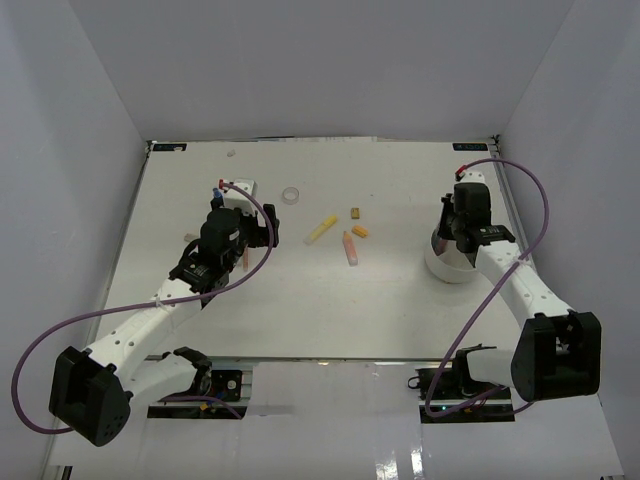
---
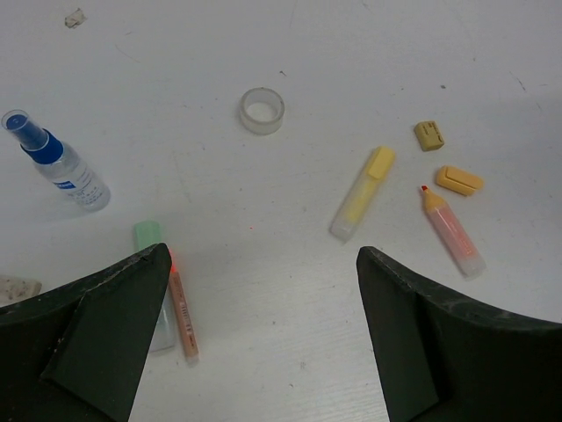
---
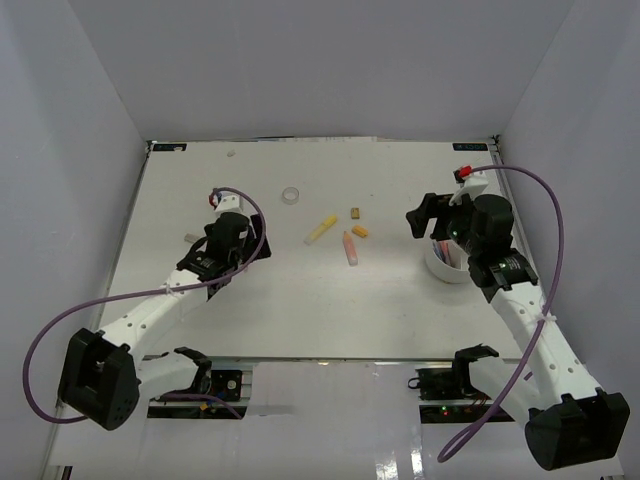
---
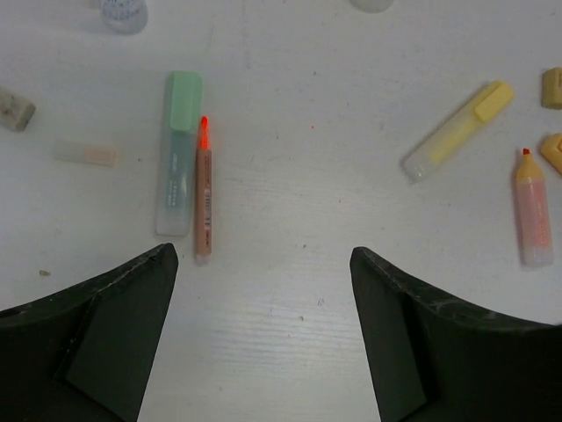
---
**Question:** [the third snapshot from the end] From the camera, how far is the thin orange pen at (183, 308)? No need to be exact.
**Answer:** About 31 centimeters.

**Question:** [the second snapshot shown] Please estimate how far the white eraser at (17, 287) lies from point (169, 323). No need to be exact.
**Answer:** The distance is about 14 centimeters.

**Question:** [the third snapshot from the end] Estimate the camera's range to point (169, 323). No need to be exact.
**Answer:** Point (169, 323) sits about 31 centimeters away.

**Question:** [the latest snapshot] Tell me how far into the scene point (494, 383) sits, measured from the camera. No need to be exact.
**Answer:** Its depth is about 6 centimeters.

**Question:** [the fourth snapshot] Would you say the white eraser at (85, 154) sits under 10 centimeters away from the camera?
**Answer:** No

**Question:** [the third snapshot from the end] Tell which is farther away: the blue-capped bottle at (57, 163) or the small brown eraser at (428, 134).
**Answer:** That's the small brown eraser.

